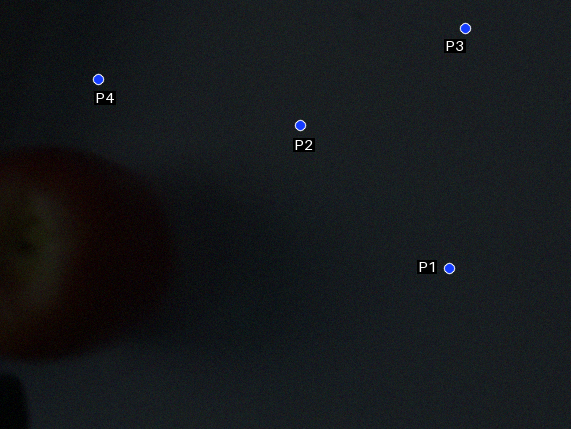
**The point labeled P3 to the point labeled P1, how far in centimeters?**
It's about 9.6 cm.

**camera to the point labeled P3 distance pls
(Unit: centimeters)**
31.9 cm, roughly.

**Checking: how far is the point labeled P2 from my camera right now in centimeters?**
Close to 33.1 cm.

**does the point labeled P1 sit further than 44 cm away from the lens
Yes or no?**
No.

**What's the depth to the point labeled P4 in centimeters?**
It's about 34.6 cm away.

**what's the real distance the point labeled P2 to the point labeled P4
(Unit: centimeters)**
About 9.0 cm apart.

